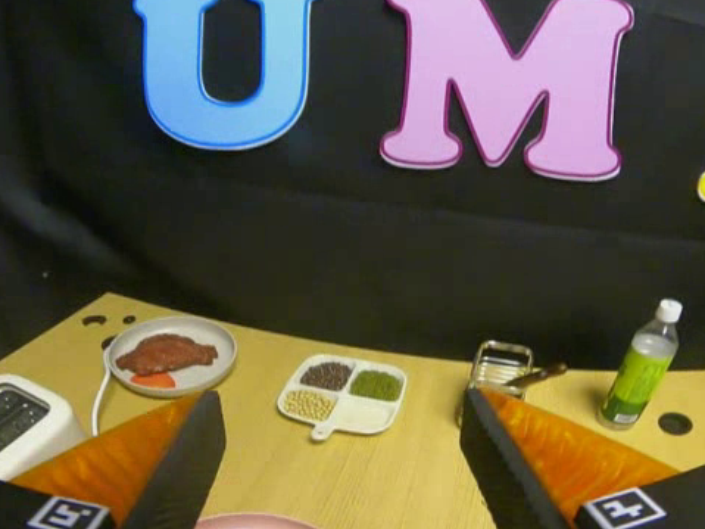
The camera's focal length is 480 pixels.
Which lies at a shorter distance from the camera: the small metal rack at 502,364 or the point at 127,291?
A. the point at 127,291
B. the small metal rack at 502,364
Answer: B
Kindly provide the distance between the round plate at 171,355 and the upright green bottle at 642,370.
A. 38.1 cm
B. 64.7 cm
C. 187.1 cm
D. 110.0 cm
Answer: B
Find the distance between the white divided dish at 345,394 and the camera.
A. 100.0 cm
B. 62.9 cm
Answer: B
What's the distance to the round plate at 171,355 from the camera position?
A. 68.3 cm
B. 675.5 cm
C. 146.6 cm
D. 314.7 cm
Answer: A
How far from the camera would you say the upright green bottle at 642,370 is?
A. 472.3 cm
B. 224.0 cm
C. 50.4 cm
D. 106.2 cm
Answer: C
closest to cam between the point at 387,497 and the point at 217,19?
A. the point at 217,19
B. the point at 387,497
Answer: B
